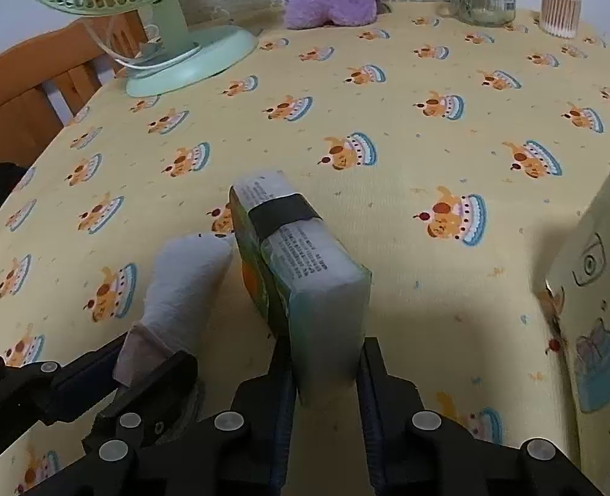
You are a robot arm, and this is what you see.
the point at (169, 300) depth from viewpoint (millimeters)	147
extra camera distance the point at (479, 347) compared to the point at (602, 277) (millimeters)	46
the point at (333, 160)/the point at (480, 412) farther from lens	point at (333, 160)
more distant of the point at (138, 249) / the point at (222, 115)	point at (222, 115)
